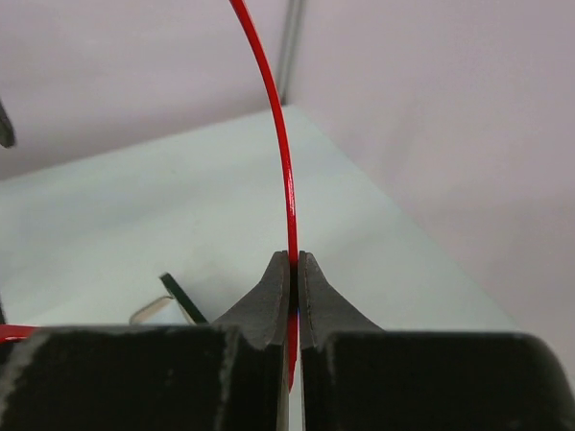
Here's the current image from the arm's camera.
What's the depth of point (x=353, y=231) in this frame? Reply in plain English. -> About 0.730 m.
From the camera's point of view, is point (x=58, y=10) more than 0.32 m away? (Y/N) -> Y
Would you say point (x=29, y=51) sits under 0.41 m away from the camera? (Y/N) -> N
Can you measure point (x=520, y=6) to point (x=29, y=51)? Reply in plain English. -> 0.738 m or so.
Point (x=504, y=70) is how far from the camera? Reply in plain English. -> Looks like 0.527 m.
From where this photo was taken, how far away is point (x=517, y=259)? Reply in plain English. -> 0.611 m from the camera.
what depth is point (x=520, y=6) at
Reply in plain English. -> Around 0.483 m.
